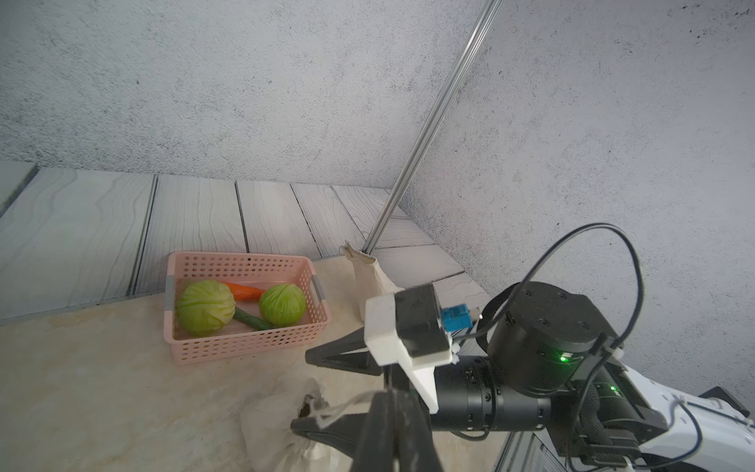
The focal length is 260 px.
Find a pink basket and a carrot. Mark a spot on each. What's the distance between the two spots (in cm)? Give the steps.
Pink basket: at (260, 271), depth ≈ 64.8 cm
Carrot: at (242, 292), depth ≈ 59.6 cm
Offset in the image plane ≈ 4.4 cm
Depth offset = 64.8 - 59.6 = 5.2 cm
Straight-line distance = sqrt(offset in the image plane^2 + depth offset^2) = sqrt(4.4^2 + 5.2^2) = 6.8 cm
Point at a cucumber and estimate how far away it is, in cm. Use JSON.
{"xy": [258, 323], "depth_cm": 55.3}
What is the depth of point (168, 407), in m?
0.418
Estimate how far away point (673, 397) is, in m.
0.238
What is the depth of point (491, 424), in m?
0.205
